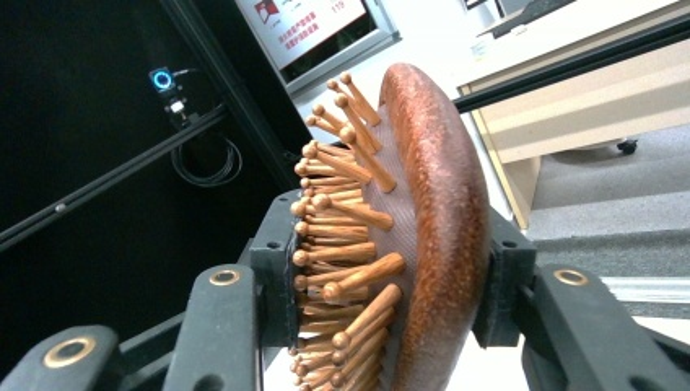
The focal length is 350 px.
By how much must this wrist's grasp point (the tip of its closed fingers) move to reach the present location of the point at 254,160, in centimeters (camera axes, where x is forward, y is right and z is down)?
(141.7, -39.2, -16.4)

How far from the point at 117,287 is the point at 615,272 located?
159.9 cm

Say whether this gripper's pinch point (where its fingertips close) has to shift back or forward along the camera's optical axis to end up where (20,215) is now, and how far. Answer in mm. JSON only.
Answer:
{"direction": "forward", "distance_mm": 860}

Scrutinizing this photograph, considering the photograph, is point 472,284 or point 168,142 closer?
point 472,284

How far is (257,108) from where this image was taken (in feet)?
4.64

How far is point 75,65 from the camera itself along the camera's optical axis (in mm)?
1104

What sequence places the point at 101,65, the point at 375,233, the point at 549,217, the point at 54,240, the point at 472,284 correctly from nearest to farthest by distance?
the point at 472,284 < the point at 375,233 < the point at 54,240 < the point at 101,65 < the point at 549,217

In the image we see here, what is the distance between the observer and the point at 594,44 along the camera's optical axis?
913 mm

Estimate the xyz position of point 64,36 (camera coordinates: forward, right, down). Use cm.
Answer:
(108.4, -86.2, -49.4)

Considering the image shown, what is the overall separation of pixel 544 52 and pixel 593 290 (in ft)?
3.69

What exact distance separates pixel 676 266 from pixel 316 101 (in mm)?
1363

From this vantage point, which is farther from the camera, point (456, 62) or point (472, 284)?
point (456, 62)

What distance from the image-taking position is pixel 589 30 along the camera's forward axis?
0.90 m

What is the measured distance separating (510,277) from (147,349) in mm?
76

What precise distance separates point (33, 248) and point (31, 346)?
0.27 m

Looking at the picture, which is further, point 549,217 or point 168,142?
point 549,217

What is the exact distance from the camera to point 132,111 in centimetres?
121.6

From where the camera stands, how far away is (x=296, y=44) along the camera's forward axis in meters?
1.43

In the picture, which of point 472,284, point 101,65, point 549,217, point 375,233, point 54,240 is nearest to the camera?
point 472,284

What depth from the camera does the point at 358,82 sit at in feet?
4.61

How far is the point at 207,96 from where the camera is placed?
53.84 inches

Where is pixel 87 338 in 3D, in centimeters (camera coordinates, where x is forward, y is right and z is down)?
(5.9, -4.3, 2.4)

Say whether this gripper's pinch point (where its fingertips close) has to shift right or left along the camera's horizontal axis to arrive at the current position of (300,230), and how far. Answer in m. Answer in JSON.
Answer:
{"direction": "left", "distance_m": 0.020}

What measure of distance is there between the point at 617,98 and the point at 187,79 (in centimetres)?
143.9

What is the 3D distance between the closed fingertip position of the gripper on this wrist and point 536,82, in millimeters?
908

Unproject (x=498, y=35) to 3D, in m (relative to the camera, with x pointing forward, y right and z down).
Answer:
(1.215, 0.539, -0.559)

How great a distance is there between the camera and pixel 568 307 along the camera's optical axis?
0.07 m
